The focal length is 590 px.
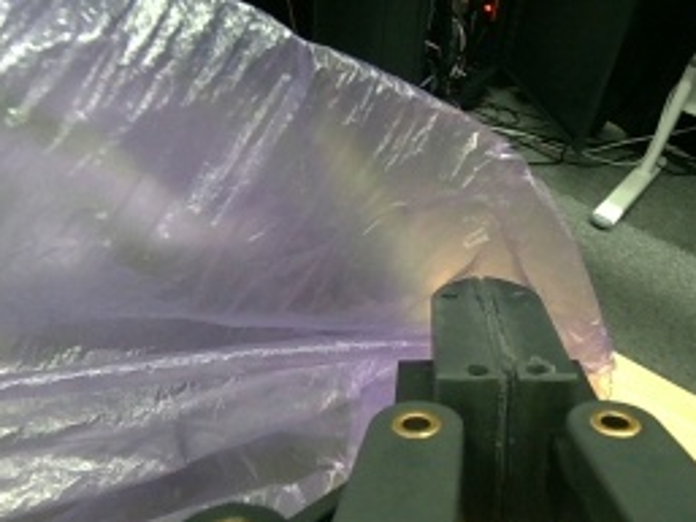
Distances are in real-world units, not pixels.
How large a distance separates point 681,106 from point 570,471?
182.3 centimetres

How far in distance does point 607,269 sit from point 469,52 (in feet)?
2.916

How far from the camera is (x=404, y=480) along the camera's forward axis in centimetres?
6.1

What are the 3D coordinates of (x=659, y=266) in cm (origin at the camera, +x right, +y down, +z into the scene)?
(82.4, 1.3, 146.1)

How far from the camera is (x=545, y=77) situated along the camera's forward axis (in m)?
1.744

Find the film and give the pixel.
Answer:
(128, 293)

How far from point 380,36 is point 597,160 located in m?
0.819

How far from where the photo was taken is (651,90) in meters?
1.662

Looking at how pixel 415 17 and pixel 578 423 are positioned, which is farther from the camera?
pixel 415 17

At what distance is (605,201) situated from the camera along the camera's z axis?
5.273 feet

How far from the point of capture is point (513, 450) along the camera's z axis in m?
0.079

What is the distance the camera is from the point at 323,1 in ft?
4.890

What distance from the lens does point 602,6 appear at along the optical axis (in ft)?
4.736

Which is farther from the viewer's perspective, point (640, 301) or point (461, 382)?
point (640, 301)

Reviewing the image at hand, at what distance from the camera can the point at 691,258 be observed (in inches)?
58.80

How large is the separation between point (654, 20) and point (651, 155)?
0.410 m

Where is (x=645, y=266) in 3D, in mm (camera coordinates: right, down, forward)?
(784, 13, 1458)

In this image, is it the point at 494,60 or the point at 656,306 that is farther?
the point at 494,60
